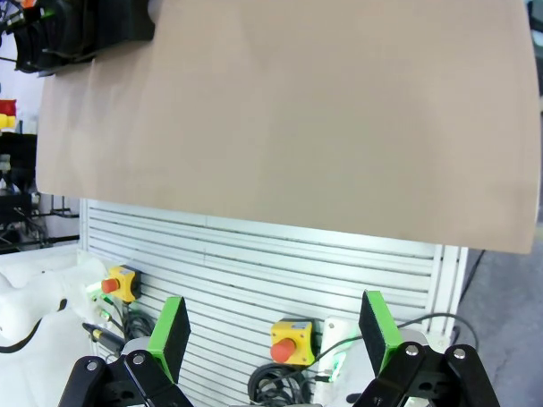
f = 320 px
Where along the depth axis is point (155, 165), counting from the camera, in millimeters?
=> It's roughly 587 mm from the lens.
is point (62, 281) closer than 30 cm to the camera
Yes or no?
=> no
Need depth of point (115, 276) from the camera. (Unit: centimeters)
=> Point (115, 276) sits about 77.5 cm away.
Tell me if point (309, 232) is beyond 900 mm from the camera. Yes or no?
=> no
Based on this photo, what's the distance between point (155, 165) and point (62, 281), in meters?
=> Estimated: 0.468 m.
